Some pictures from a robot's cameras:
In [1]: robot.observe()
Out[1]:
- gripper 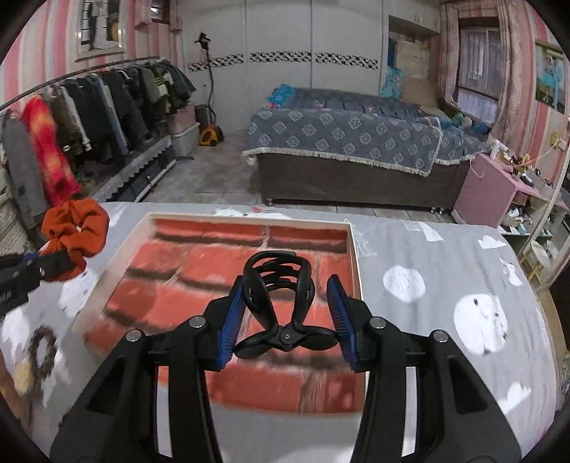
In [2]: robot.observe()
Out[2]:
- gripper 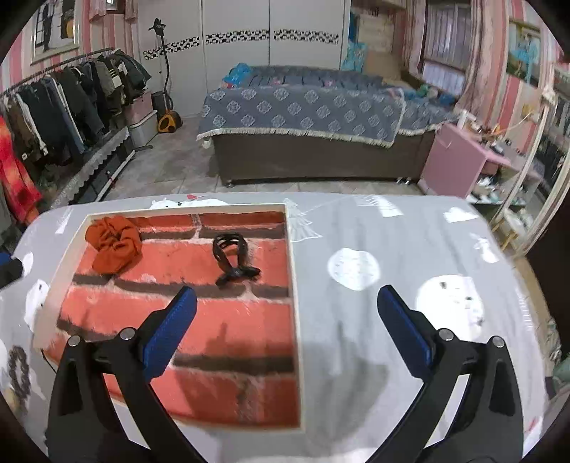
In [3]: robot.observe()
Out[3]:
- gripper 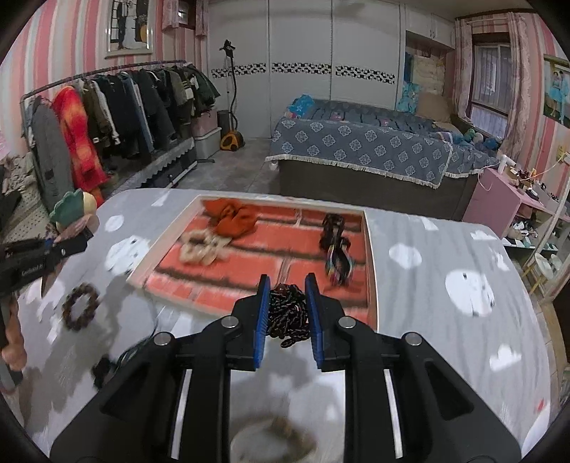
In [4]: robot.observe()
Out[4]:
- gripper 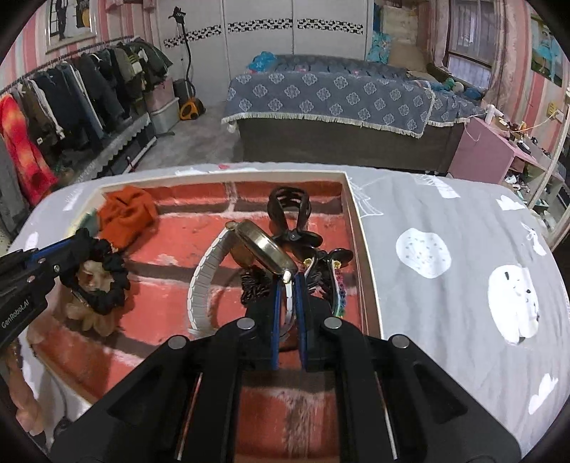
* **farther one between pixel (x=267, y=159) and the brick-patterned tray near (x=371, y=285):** pixel (x=267, y=159)
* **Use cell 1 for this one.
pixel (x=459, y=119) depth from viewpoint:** 183.4 cm
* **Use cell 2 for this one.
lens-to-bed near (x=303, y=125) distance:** 126.3 cm
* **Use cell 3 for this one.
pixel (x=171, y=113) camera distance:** 169.8 cm
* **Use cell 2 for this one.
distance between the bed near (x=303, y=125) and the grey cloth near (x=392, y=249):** 120.5 cm
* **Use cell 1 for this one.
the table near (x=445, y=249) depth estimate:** 28.5 cm
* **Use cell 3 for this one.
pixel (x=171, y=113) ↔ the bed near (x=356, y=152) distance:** 169.6 cm
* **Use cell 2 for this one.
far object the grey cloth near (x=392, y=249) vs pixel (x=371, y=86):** pixel (x=371, y=86)
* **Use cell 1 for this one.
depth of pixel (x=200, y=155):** 258.8 cm
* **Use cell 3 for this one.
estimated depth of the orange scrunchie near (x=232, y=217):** 37.5 cm
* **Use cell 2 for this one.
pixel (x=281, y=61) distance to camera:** 246.5 cm
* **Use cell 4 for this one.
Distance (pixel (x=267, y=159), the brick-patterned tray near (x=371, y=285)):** 143.9 cm
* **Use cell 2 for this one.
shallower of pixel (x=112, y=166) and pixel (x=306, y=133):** pixel (x=306, y=133)
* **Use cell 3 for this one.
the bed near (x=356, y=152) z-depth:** 137.5 cm
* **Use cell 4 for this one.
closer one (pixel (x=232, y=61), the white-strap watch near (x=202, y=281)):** the white-strap watch near (x=202, y=281)
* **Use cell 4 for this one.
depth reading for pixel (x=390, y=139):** 128.7 cm
